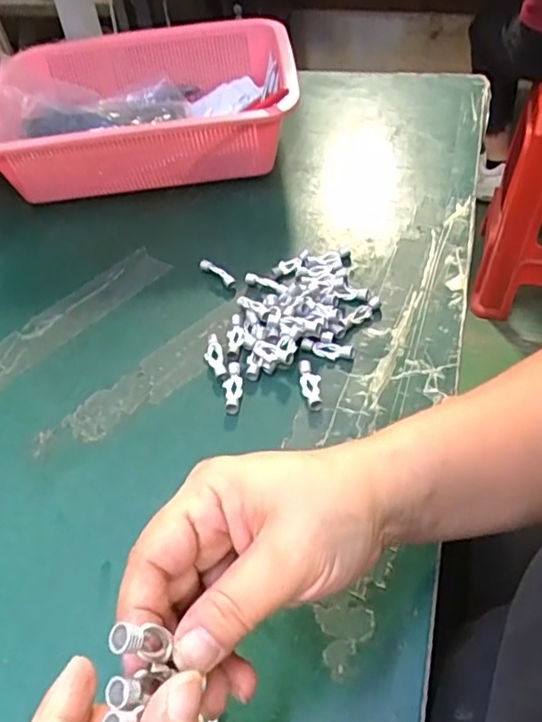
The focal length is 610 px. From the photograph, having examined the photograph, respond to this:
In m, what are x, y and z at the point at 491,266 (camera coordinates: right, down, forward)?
(0.512, -0.220, 1.390)

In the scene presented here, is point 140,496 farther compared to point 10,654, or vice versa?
point 140,496

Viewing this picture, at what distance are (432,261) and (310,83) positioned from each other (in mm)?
321

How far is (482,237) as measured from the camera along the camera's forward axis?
5.522 ft

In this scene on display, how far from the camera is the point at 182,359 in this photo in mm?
433

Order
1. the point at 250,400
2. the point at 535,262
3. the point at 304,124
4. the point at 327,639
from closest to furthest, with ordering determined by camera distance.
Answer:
the point at 327,639
the point at 250,400
the point at 304,124
the point at 535,262

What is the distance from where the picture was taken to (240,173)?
0.553 m

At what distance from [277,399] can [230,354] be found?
5.0cm

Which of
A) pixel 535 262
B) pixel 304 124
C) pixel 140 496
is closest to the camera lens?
pixel 140 496

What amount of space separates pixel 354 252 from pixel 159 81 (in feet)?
1.028

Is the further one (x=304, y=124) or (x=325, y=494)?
(x=304, y=124)

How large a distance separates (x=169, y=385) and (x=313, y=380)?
0.099 metres

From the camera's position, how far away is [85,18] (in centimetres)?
61.5

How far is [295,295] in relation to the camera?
440 mm

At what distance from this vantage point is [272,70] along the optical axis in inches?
22.68

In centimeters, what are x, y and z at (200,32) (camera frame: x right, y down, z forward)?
(-7.4, -34.6, 61.5)

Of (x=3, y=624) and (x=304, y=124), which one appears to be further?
(x=304, y=124)

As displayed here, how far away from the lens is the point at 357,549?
234 mm

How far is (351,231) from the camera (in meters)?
0.506

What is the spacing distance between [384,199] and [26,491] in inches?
14.39

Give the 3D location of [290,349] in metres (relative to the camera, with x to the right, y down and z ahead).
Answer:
(0.013, -0.008, 0.413)

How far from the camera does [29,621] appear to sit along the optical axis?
12.84 inches

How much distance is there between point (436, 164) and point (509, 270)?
895 mm
